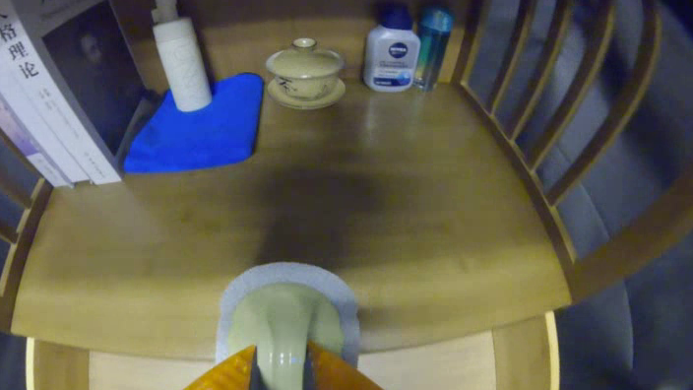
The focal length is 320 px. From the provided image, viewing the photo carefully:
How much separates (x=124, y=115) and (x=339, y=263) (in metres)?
0.29

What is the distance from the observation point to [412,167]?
287 millimetres

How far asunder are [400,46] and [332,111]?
11.7cm

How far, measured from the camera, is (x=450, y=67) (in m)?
0.38

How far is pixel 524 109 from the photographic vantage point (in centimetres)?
28.3

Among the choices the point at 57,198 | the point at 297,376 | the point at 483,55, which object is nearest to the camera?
the point at 297,376

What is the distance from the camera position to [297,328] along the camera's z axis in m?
0.13

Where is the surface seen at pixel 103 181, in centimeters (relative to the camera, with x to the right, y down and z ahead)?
(-23.8, -2.2, 24.8)

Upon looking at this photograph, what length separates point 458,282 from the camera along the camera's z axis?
0.22 metres

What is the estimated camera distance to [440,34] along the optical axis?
312mm

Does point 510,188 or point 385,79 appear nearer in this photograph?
point 510,188

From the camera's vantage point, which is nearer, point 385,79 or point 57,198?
point 57,198

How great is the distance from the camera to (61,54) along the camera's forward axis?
0.15m

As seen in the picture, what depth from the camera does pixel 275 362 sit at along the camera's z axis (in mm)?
109

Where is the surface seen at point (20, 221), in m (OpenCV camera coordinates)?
(-0.327, 0.020, 0.190)

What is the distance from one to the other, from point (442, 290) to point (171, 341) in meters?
0.20

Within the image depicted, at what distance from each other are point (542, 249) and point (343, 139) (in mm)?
223

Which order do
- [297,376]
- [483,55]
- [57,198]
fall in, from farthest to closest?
[483,55] > [57,198] > [297,376]

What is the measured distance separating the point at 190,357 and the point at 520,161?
0.36m

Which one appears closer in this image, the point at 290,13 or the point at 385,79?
the point at 290,13

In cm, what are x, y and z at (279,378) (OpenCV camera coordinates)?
(-2.3, 8.2, 10.3)

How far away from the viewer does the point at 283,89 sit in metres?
0.31

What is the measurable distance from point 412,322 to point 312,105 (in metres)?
0.25
